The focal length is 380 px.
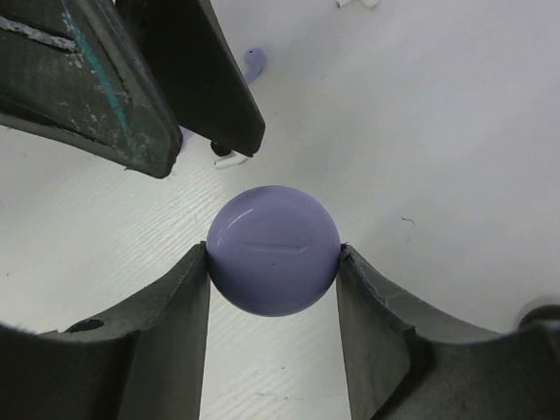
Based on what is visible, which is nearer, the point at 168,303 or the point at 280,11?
the point at 168,303

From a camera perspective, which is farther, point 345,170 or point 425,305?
point 345,170

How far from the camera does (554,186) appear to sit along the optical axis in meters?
0.257

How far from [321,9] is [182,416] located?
0.949 ft

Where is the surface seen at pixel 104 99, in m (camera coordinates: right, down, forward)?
(-0.042, -0.026, 0.090)

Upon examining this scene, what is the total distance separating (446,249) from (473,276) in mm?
25

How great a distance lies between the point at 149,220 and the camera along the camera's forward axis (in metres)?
0.292

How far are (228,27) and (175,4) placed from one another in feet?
0.572

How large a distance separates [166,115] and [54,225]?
26.3 cm

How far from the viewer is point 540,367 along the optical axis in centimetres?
3.6

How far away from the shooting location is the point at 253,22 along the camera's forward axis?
0.296m

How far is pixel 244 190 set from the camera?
0.285 metres

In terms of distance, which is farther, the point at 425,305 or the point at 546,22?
the point at 546,22

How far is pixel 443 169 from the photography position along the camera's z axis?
268 millimetres

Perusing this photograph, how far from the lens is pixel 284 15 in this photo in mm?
293

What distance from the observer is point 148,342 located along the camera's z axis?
6.8cm

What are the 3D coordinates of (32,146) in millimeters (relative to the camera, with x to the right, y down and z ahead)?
(-203, -52, 311)
